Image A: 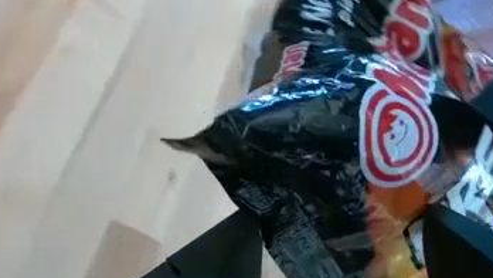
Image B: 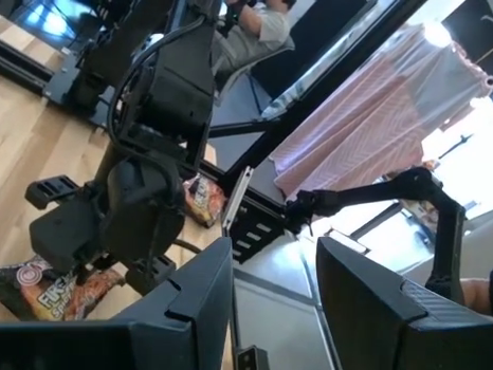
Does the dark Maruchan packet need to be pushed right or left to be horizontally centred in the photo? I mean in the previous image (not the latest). left
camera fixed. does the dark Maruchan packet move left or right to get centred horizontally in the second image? right
